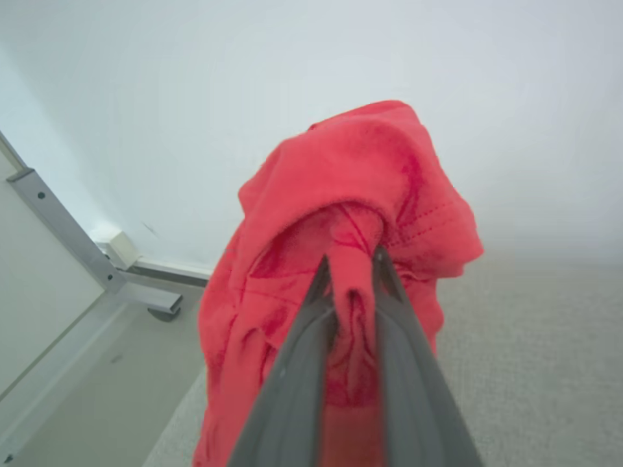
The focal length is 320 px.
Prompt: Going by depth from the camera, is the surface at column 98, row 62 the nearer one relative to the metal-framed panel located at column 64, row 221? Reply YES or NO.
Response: YES

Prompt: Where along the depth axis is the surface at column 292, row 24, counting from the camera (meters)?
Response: 0.377 m

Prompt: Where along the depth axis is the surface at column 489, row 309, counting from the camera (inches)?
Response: 10.4 in

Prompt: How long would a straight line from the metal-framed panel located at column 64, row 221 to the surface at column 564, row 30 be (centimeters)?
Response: 86.5 cm

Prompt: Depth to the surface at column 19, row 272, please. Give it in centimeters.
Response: 63.5 cm

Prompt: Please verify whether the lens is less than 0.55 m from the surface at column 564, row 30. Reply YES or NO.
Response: YES

